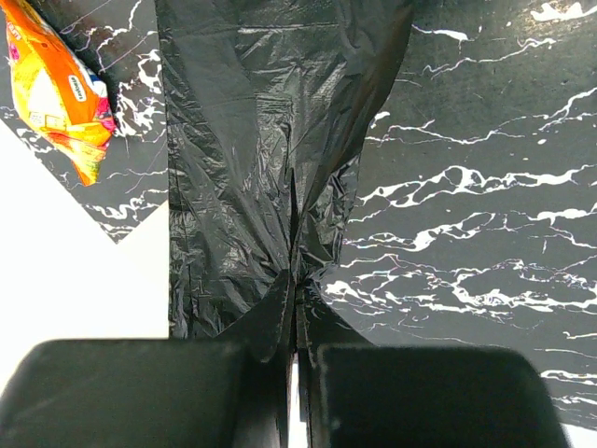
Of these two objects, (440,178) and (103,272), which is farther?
(103,272)

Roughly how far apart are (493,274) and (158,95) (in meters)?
0.355

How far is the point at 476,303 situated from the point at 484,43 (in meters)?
0.251

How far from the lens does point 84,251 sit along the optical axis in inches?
23.34

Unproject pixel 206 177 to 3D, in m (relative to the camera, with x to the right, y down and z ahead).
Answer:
(-0.048, -0.026, 0.189)

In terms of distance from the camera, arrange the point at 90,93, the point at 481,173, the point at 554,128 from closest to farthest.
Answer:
the point at 554,128 → the point at 481,173 → the point at 90,93

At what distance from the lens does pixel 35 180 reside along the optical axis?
0.536m

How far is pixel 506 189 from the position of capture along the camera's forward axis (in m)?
0.267

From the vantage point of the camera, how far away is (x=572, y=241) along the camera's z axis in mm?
274

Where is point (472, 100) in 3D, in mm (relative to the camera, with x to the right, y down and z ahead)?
(112, -82, 234)

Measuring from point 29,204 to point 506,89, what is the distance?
610 millimetres

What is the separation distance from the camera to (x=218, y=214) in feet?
0.626

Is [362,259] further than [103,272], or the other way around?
[103,272]

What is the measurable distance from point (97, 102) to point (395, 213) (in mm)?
306

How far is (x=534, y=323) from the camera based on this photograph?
0.350 meters

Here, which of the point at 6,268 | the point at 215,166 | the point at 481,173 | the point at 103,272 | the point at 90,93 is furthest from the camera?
the point at 103,272

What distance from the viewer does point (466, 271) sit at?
339 mm

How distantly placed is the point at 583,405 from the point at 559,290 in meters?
0.202

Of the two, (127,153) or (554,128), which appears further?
(127,153)

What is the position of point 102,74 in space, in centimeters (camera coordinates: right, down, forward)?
(-19.5, -15.1, 35.5)

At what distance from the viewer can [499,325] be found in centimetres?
37.3

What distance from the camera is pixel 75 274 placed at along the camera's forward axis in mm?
579

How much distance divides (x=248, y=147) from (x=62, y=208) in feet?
1.709
